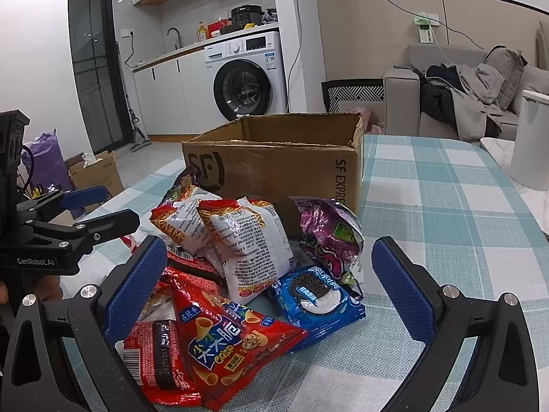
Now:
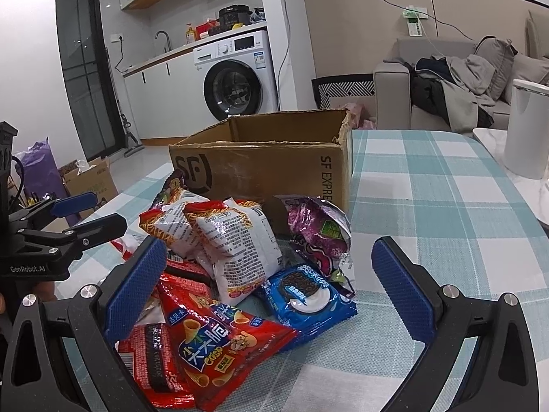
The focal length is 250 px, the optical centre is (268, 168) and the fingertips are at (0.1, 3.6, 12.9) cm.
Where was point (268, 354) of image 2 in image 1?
[277, 354]
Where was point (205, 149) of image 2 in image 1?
[219, 147]
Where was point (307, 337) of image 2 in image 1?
[316, 338]
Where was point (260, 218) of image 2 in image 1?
[273, 218]
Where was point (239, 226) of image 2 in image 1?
[252, 226]
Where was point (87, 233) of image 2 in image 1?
[98, 227]
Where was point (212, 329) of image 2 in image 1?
[224, 327]
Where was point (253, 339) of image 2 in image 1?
[264, 339]
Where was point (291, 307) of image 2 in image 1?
[302, 308]
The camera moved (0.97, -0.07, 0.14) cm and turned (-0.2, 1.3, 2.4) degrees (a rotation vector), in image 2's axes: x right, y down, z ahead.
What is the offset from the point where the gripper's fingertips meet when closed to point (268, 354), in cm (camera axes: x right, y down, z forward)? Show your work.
Same point in image 1: (277, 354)
Lens distortion: too large to triangulate
Estimated depth ≈ 15.3 cm
Right of the camera ≈ 0.0 cm
Down from the camera ≈ 14.4 cm
From the fingertips = (right, down, depth) − fingertips = (0.0, 14.4, 15.3) − (0.1, 3.6, 12.9) = (-0.1, 10.8, 2.4) cm
Between the fingers? no
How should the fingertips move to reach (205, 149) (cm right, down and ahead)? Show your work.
Same point in image 1: (219, 147)
Lens distortion: small
With the camera's turn undone = (219, 147) rotated by (0.2, -1.3, -2.4) degrees = (212, 148)
Shift in x = 212 − 205 = 7 px, too small to triangulate
Estimated depth ≈ 30.8 cm
Right of the camera ≈ -8.1 cm
Down from the camera ≈ -2.4 cm
From the fingertips = (right, down, depth) − fingertips = (-8.1, -2.4, 30.8) − (0.1, 3.6, 12.9) = (-8.2, -6.0, 17.9) cm
Between the fingers? no
